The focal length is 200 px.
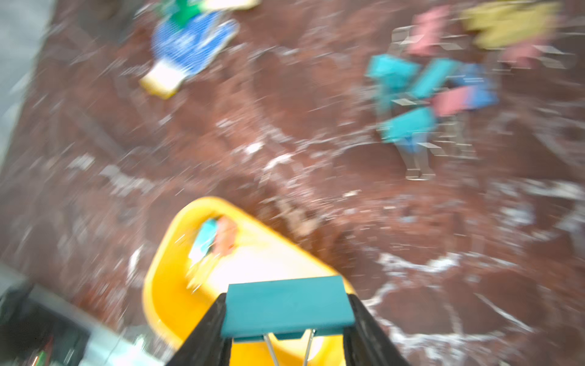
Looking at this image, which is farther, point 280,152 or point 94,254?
point 94,254

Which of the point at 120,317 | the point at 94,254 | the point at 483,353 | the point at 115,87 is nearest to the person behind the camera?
the point at 483,353

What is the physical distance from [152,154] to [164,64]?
14.9cm

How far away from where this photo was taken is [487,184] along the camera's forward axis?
0.823 ft

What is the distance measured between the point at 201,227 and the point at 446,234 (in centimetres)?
32.8

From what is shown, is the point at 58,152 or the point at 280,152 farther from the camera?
the point at 58,152

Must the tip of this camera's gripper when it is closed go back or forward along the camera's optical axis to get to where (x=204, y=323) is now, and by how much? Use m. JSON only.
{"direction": "back", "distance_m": 0.021}

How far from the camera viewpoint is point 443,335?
245 millimetres

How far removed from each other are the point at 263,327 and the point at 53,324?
1.688ft

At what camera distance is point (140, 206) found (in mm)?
354

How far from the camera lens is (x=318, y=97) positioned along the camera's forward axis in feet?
1.005

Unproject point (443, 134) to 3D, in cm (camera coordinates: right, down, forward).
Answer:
(20.5, -6.0, 26.6)

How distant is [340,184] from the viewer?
0.287m

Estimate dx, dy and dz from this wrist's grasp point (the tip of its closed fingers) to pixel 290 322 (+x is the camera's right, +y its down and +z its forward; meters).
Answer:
(0.001, -0.004, -0.022)

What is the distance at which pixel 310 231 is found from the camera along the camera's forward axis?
0.289m

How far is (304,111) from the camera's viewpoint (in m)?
0.309

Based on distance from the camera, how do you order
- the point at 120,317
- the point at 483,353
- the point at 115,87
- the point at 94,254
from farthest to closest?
the point at 115,87
the point at 94,254
the point at 120,317
the point at 483,353

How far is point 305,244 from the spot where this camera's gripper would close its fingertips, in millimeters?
198

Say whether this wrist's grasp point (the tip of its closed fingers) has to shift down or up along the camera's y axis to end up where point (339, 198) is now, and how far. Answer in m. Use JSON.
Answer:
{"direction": "up", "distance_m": 0.032}

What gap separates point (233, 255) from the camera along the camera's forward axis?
0.305 metres

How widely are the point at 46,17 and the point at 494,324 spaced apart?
94.5cm

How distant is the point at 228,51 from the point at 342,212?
0.307 meters

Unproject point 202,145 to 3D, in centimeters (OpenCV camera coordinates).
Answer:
(-13.7, -6.0, 34.0)

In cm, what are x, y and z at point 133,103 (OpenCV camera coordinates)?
(-28.1, -13.8, 37.9)

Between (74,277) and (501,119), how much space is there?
0.698 metres

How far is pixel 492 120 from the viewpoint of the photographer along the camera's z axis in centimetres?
25.6
